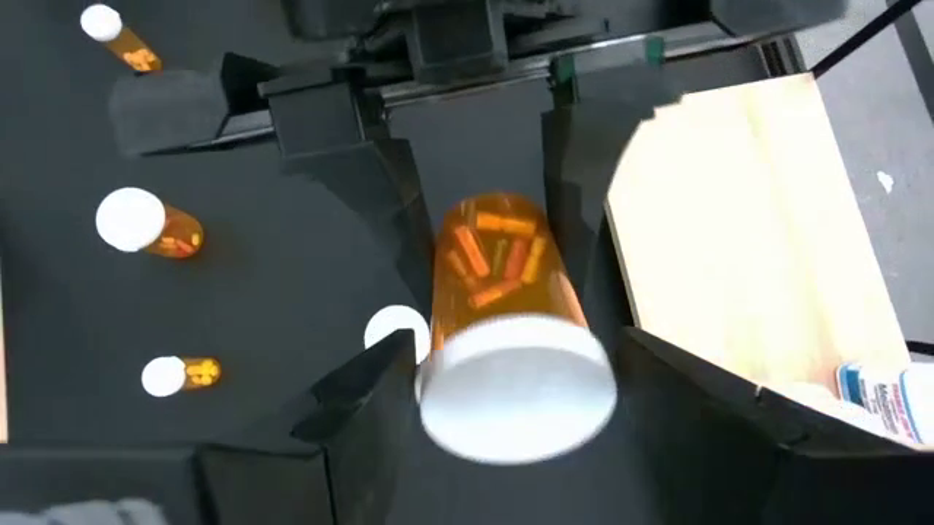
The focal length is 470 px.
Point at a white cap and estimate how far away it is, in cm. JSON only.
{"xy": [517, 381], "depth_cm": 9.9}
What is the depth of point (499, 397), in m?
0.101
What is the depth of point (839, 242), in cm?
36.5
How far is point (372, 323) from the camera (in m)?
0.332
